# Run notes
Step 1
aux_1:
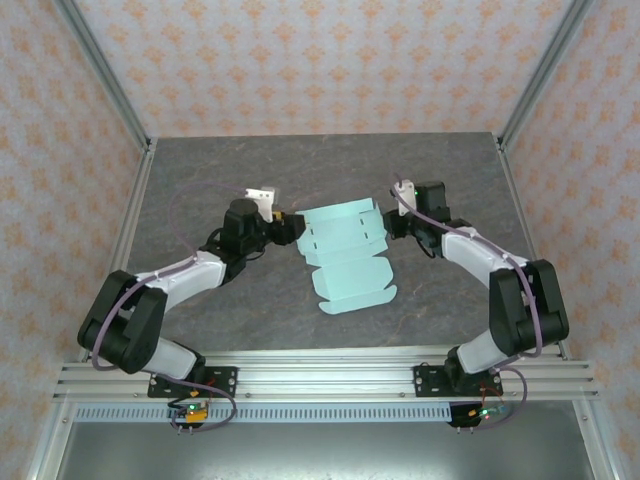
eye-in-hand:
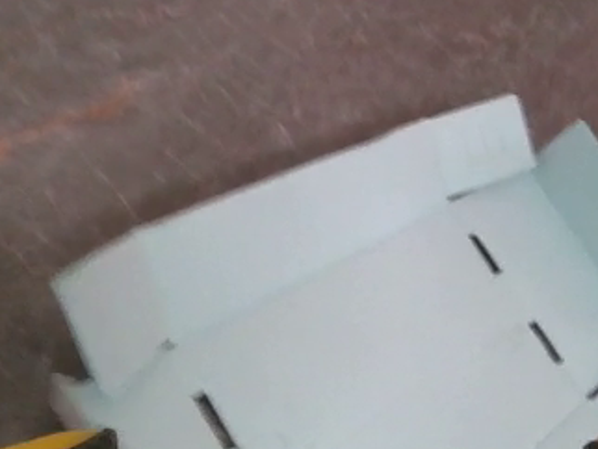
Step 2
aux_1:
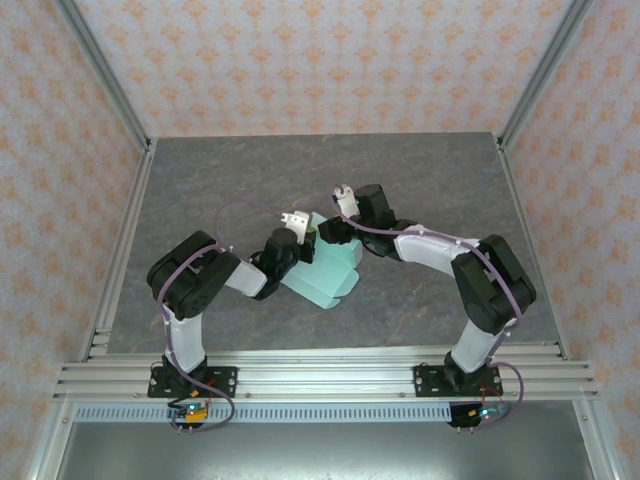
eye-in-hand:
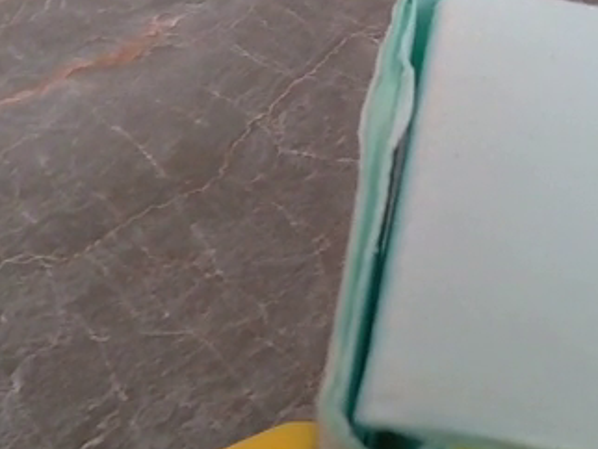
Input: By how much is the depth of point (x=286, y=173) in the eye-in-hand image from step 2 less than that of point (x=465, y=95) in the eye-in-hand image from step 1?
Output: 19.3 centimetres.
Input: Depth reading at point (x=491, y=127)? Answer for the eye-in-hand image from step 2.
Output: 6.2 centimetres.
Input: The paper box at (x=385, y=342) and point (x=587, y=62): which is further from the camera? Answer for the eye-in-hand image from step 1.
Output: Point (x=587, y=62).
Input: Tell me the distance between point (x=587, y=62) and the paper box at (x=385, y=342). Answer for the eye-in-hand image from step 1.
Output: 27.3 centimetres.
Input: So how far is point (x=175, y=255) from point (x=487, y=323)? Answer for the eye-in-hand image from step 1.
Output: 13.2 centimetres.
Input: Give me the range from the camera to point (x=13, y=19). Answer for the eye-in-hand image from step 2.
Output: 21.0 centimetres.
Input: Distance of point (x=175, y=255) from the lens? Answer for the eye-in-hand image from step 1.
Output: 24.3 centimetres.
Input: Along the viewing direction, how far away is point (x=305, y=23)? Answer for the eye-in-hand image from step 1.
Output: 35.0 centimetres.
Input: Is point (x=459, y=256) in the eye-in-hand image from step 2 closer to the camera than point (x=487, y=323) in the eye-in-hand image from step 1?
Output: Yes.
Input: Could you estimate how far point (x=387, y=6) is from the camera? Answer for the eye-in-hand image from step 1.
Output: 38.5 centimetres.
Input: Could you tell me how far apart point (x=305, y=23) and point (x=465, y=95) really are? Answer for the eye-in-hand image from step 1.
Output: 9.2 centimetres.
